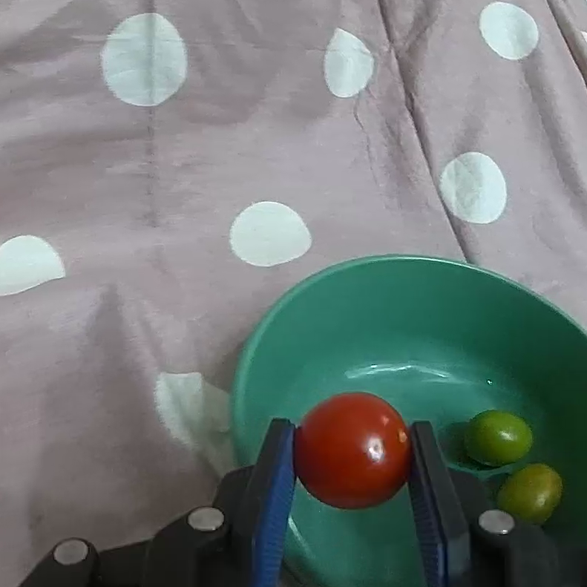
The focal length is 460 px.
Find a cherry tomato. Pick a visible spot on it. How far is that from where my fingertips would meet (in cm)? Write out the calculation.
Where the fingertips would meet: at (355, 440), depth ≈ 13.1 cm
Cherry tomato: at (352, 443), depth ≈ 10.5 cm
Ahead = object depth - fingertip depth = 10.5 - 13.1 = -2.6 cm
Right of the fingertips ≈ -0.1 cm
Down from the fingertips ≈ -0.6 cm
Straight-line distance = √(ahead² + right² + down²) = √((-2.6)² + (-0.1)² + (-0.6)²) = 2.7 cm
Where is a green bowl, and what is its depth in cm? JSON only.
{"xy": [443, 339], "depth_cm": 28.6}
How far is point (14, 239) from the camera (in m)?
0.264
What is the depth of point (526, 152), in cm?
40.6
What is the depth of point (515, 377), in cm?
28.1
